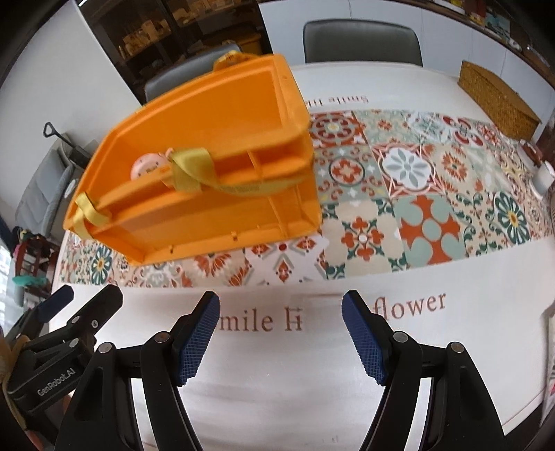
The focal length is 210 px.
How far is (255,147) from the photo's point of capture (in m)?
0.116

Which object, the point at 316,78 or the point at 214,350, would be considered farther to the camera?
the point at 316,78

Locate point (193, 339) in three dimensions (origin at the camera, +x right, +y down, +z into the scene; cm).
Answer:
(-3.8, 4.4, 8.1)

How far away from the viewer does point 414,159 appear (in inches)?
10.10

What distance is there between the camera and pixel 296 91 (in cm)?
13.5

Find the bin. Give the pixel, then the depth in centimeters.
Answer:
(194, 222), 21.3 centimeters

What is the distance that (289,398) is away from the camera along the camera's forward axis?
0.573 feet

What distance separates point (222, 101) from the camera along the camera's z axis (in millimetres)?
236

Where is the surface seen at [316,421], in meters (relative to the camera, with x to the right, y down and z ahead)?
(0.036, 0.187, 0.158)

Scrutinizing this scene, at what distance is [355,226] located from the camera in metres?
0.236

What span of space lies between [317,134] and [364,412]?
1.246 ft

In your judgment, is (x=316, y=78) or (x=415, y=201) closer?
(x=415, y=201)

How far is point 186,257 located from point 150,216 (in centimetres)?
8.2

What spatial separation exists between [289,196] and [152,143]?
0.829ft

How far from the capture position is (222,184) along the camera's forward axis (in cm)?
12.5

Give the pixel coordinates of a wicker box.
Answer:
[496, 94]

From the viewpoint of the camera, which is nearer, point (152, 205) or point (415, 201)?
point (152, 205)

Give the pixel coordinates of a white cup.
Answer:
[543, 177]

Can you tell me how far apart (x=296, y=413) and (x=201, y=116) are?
0.384 metres

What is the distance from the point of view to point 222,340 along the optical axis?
0.214m
